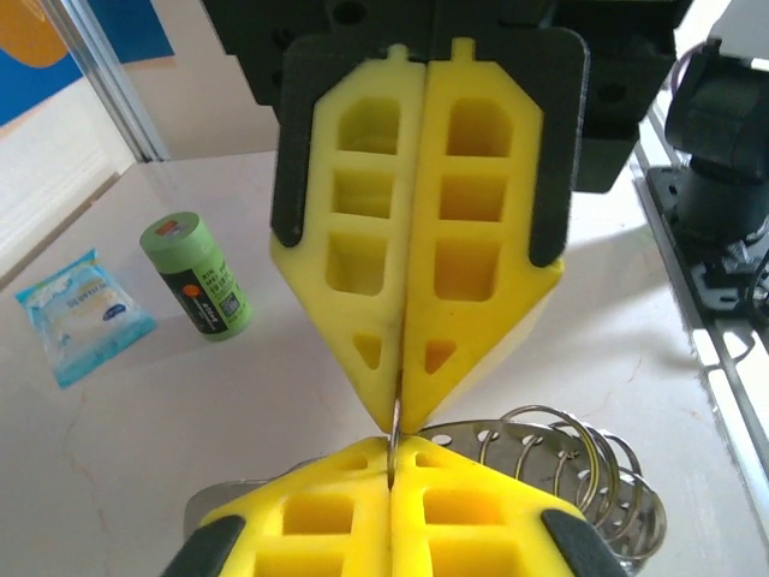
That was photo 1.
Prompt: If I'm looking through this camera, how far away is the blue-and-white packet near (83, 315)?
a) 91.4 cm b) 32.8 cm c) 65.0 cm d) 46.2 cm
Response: d

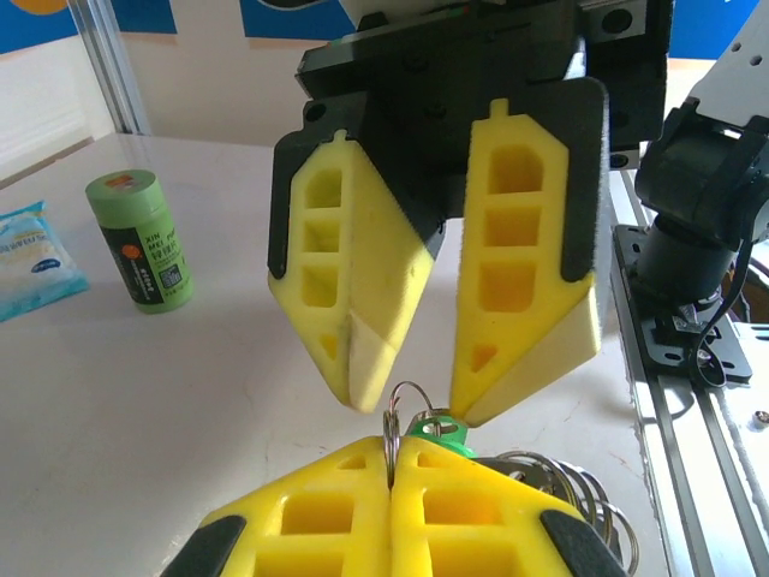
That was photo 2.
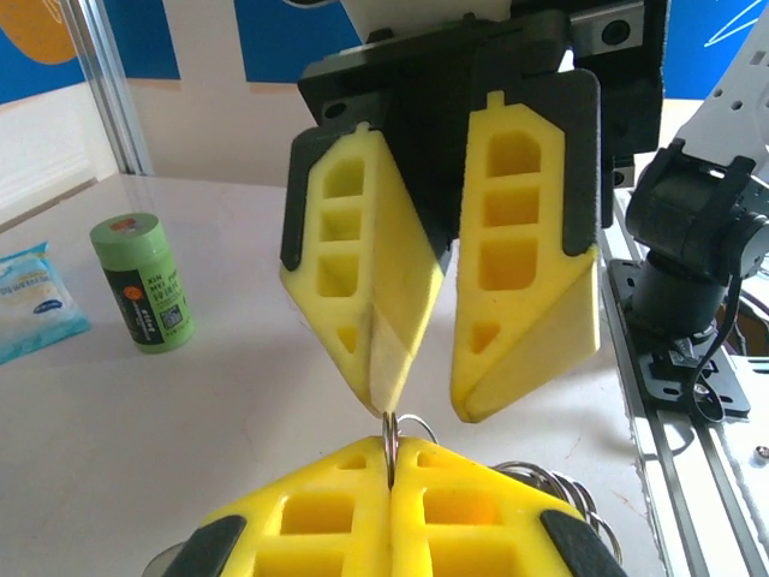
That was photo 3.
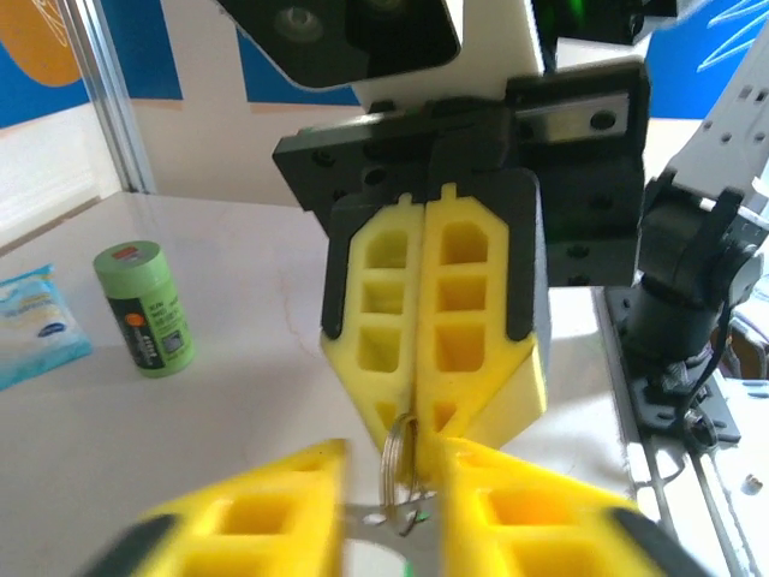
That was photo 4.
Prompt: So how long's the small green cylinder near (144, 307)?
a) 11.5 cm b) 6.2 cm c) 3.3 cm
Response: a

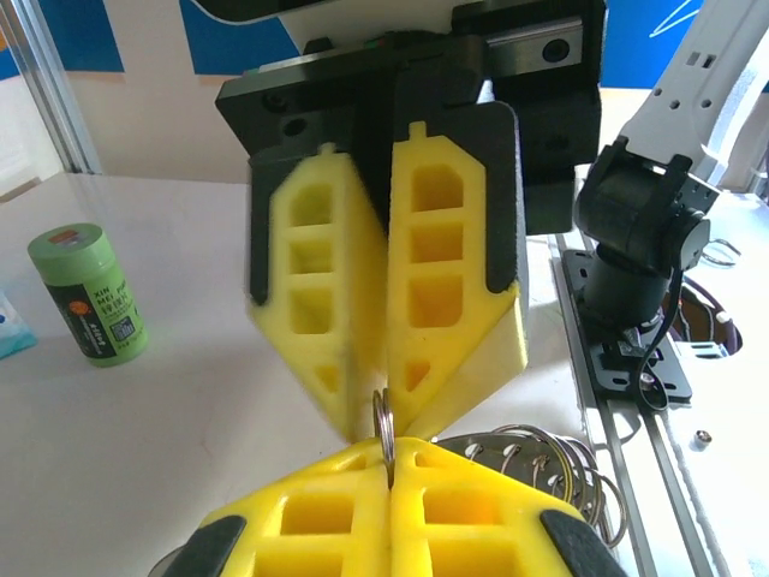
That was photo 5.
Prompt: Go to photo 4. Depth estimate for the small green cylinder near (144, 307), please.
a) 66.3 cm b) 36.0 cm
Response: b

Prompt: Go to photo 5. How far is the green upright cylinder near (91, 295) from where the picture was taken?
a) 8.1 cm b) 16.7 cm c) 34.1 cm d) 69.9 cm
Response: c

